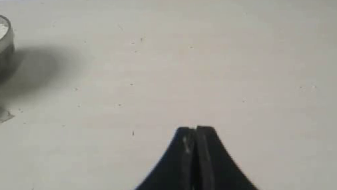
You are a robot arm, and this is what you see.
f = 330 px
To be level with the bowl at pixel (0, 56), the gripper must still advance 288 millimeters.
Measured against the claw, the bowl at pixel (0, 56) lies left.
